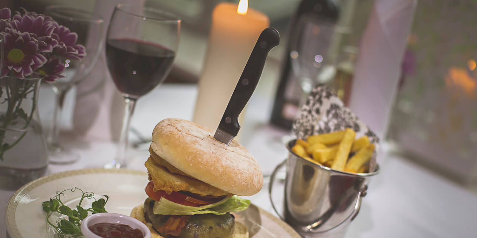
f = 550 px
Q: What's the camera depth reading for the french fry at column 344, row 150? Report lengths in centimeters.
A: 61.4 cm
Q: Which would the camera see as farther away: the sesame-free ciabatta bun at column 207, row 157 or the patterned paper liner?
A: the patterned paper liner
Q: In this image, which is closer: the wine glass with red wine at column 139, row 58 or the tomato slice at column 181, row 197?
A: the tomato slice
Q: Width of the steak knife please. Report lengths in centimeters.
A: 1.7 cm
Q: I want to know how far the steak knife is from the camera. Report lengths in centimeters.
A: 53.1 cm
Q: How wide must the gripper open to fit around the wine glass with red wine at column 139, row 58? Report lengths in centimeters.
A: 7.6 cm
Q: How far would I have to move to get from the sesame-free ciabatta bun at column 207, row 157 to the tomato slice at column 181, row 197 in a straight line? Report lengths in centimeters.
A: 4.9 cm
Q: Please tell me how long the sesame-free ciabatta bun at column 207, row 157 is. Report lengths in centimeters.
A: 11.2 cm
